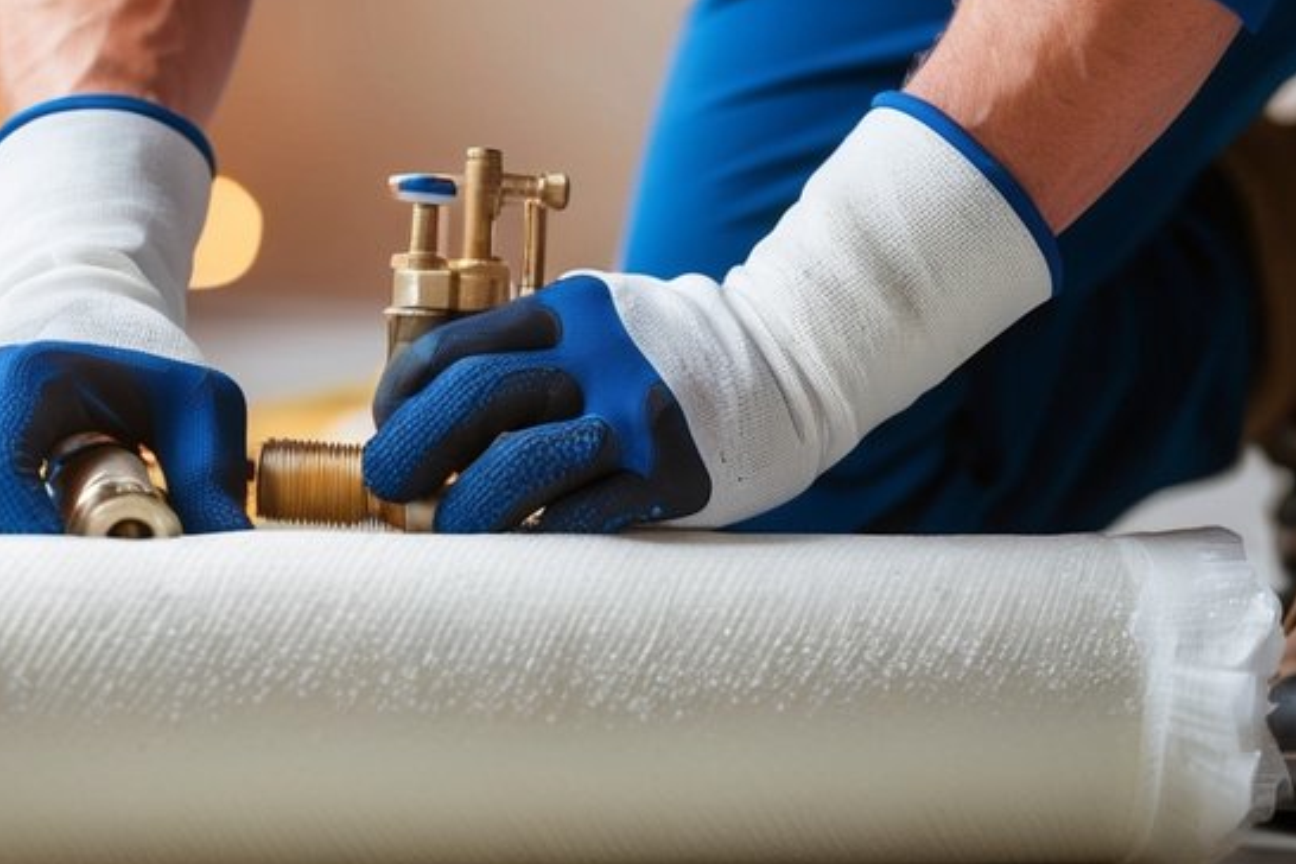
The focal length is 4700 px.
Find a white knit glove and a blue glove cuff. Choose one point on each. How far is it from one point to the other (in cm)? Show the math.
White knit glove: pixel (722, 350), depth ≈ 161.6 cm
Blue glove cuff: pixel (96, 103), depth ≈ 183.8 cm
Offset across the image ≈ 24.7 cm
Depth offset = 183.8 − 161.6 = 22.2 cm
Distance = √(offset across the image² + depth offset²) = √(24.7² + 22.2²) = 33.2 cm
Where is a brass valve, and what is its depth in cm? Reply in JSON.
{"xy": [416, 319], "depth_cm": 167.2}
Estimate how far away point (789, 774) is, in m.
1.561
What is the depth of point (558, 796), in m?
1.552
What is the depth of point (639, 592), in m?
1.553
